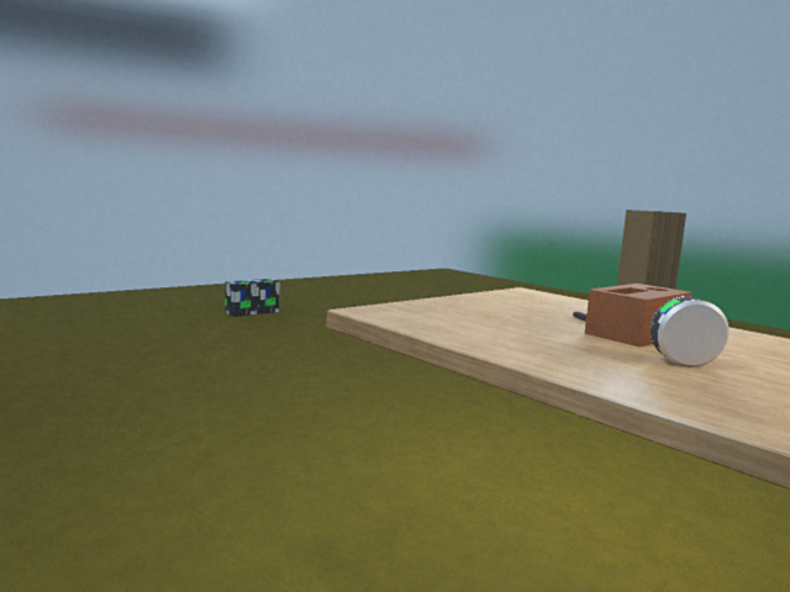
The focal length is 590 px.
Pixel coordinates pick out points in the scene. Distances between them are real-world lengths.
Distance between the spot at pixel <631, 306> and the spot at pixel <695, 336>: 4.6 inches
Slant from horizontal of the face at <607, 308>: 90°
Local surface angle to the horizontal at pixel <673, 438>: 90°
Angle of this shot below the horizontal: 10°
